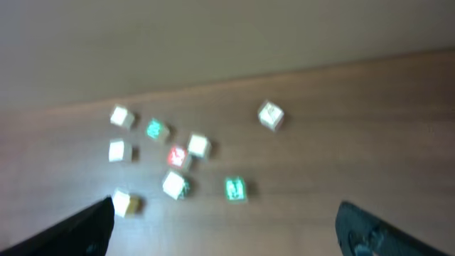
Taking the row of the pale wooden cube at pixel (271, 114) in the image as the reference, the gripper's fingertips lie below it.
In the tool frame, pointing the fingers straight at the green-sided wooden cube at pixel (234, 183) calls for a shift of 0.014 m right and 0.163 m down.
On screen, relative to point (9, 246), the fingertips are higher.
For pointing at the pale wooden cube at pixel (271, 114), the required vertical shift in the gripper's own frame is down.
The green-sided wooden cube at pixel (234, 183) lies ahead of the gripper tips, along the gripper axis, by 0.225 m.
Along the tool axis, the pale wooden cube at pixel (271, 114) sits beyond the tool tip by 0.302 m.
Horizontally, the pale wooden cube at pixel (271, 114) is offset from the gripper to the right.
